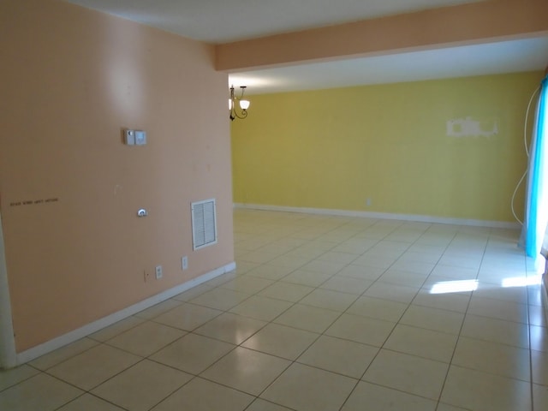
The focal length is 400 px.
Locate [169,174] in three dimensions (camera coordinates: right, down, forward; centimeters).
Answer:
(-92, -28, 353)

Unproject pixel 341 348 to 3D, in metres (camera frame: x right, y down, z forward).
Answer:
(0.46, 0.97, 2.71)

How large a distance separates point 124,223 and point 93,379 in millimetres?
1187

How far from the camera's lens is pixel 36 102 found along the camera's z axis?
2.48m

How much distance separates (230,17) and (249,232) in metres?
3.76

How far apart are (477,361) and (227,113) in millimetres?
3100

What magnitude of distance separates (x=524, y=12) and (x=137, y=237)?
3.29 metres

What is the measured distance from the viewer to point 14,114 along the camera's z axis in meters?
2.38

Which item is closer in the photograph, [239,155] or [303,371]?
[303,371]

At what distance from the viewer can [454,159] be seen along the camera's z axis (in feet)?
21.2

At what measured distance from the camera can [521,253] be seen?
4859 millimetres

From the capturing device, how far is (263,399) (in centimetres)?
217

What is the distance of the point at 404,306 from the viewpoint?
339 cm

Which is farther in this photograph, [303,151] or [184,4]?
[303,151]

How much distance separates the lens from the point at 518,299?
3.49 metres

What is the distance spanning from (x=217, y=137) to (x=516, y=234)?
4689mm

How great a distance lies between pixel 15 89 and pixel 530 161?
555cm

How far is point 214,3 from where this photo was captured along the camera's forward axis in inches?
107

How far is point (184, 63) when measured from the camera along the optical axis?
3592 mm

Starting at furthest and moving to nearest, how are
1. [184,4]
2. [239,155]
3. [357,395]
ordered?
[239,155] > [184,4] > [357,395]

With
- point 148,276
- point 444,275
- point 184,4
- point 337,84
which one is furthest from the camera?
point 337,84

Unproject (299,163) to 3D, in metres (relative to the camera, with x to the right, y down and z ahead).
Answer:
(0.50, -0.82, 7.84)

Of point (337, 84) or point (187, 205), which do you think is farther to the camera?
point (337, 84)
